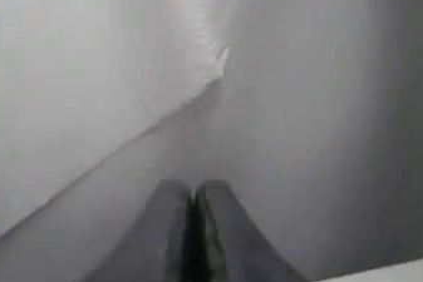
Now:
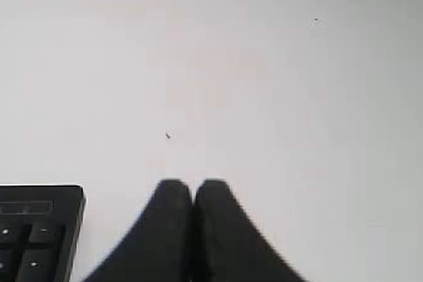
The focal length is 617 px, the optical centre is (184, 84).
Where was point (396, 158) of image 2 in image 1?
out of view
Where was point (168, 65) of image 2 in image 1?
out of view
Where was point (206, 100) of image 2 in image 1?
out of view
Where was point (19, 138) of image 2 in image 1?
out of view
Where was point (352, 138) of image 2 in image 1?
out of view
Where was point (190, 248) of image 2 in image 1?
on the gripper
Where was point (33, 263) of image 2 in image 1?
out of view
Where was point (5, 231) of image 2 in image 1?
out of view
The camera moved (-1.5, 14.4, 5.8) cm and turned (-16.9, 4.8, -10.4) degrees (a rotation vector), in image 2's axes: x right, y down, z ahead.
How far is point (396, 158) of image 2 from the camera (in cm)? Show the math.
Same point in image 1: out of view, so can't triangulate
Depth ≈ 42.0 cm
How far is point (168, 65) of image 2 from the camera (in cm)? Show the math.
Same point in image 1: out of view, so can't triangulate
Depth ≈ 52.5 cm
